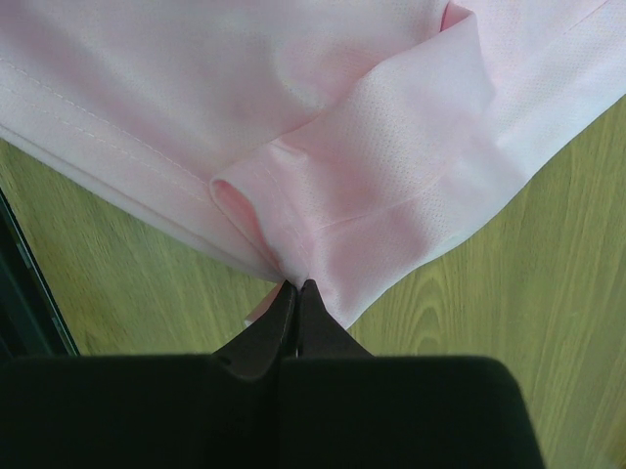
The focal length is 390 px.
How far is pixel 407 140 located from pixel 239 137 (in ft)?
0.22

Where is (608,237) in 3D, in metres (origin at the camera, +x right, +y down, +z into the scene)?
(0.180, 0.001, 0.233)

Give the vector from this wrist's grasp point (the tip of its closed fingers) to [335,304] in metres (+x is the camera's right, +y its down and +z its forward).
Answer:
(0.015, 0.009, 0.013)

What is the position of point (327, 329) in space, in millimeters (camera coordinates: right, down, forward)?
(3, 23, 95)

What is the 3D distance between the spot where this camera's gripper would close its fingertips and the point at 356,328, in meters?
0.09

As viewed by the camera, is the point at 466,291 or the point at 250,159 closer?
the point at 250,159

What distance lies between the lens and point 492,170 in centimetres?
17.4

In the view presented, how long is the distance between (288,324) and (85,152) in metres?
0.10

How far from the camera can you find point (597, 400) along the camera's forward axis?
309mm

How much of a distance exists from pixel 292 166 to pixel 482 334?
0.577 ft

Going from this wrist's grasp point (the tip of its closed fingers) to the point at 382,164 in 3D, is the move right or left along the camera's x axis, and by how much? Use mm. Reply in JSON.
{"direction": "right", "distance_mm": 31}

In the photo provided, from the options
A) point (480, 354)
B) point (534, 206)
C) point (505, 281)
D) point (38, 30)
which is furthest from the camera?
point (480, 354)

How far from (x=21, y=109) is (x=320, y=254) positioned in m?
0.12

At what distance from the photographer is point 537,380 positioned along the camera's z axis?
0.28 m

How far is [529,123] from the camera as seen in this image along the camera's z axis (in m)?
0.18

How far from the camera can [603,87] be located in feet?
0.59

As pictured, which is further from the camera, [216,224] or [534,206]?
[534,206]

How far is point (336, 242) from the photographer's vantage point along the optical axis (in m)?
0.16

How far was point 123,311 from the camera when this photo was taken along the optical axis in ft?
0.61

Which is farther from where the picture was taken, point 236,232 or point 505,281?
point 505,281

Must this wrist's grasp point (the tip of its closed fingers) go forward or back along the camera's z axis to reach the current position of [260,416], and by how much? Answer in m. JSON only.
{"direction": "back", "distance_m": 0.098}

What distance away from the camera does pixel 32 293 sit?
0.570ft

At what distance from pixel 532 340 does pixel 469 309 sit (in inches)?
2.56

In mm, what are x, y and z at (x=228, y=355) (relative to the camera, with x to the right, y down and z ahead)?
(-18, 24, 78)

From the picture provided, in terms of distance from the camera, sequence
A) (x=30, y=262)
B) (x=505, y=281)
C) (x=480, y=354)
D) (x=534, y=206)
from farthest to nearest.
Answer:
(x=480, y=354) → (x=505, y=281) → (x=534, y=206) → (x=30, y=262)

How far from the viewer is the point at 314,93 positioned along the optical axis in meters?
0.15

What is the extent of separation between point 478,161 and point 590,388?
0.25 m
